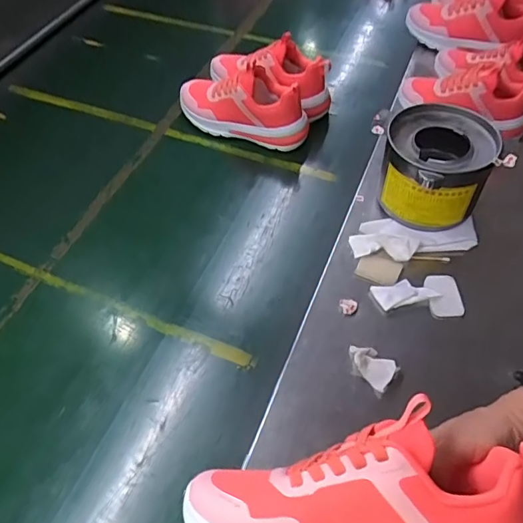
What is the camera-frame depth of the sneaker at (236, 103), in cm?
81.0
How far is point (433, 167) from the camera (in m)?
0.606
